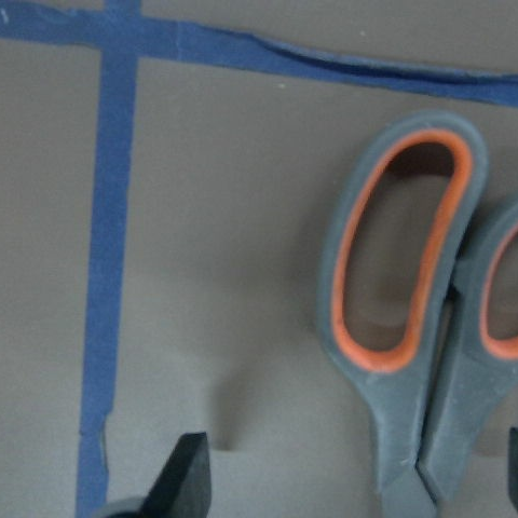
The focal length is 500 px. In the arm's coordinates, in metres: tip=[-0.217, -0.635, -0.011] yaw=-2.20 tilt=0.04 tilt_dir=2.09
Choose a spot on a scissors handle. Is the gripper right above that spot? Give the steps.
Scissors handle: at (482, 366)
Going straight down, the gripper lands at: (355, 441)
Error right in the image ~ 0.034 m
Error up in the image ~ 0.032 m
Image right, in the arm's axes = (cos(yaw), sin(yaw)) = (cos(-2.20), sin(-2.20)) = (-0.589, -0.808)
Image up, in the arm's axes = (-sin(yaw), cos(yaw)) = (0.808, -0.589)
Move = error right * image right + error up * image up = 0.034 * (-0.589, -0.808) + 0.032 * (0.808, -0.589) = (0.006, -0.046) m
New position = tip + move = (-0.217, -0.635) + (0.006, -0.046) = (-0.211, -0.681) m
Distance to move = sqrt(0.006**2 + (-0.046)**2) = 0.046 m
Lined up (within 0.02 m)? 0.046 >= 0.02, so no
